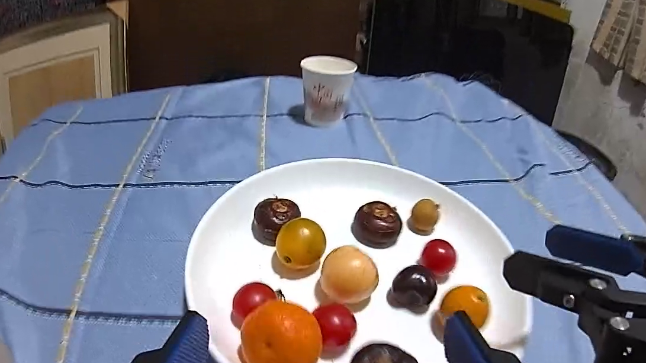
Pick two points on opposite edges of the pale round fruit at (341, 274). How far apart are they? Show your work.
Actual size ≈ 3.9 cm
Edge pixels: (321, 271), (378, 281)
Size in the image = sqrt((378 - 321)^2 + (281 - 271)^2) = 58 px
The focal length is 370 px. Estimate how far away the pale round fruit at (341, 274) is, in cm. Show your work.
Depth = focal length * actual size / size in the image = 370 * 3.9 / 58 = 24.9 cm
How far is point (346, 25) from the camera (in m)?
1.178
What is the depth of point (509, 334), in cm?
22.5
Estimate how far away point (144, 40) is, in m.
1.029
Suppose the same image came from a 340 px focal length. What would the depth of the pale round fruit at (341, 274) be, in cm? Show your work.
Depth = focal length * actual size / size in the image = 340 * 3.9 / 58 = 22.9 cm
